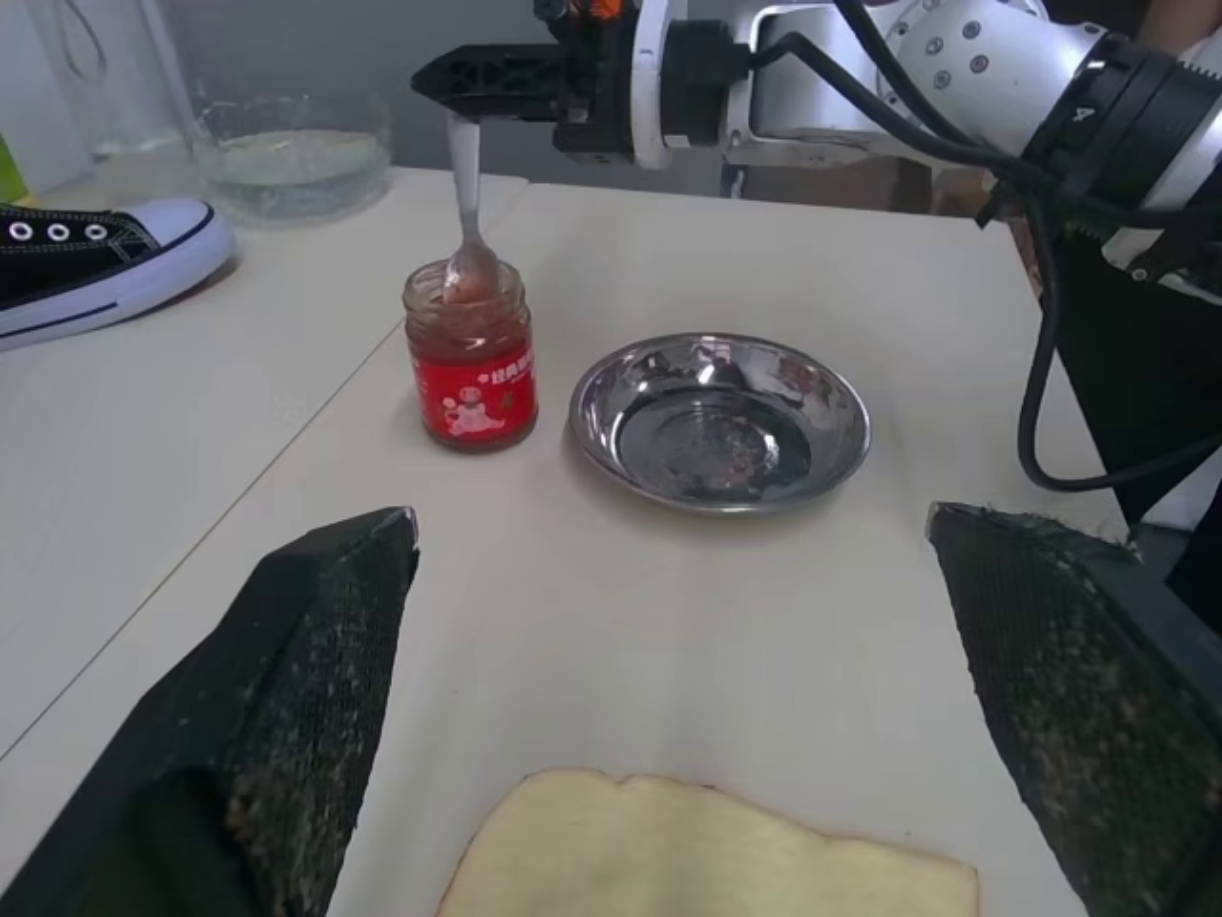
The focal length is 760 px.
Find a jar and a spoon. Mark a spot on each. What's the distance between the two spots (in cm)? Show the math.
Jar: pixel (472, 354), depth ≈ 32.9 cm
Spoon: pixel (472, 272), depth ≈ 33.2 cm
Offset in the image plane ≈ 3.7 cm
Depth offset = 33.2 - 32.9 = 0.3 cm
Total distance = √(offset in the image plane² + depth offset²) = √(3.7² + 0.3²) = 3.7 cm
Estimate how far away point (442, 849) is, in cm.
22.5
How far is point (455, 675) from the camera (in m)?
0.272
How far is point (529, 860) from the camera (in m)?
0.213
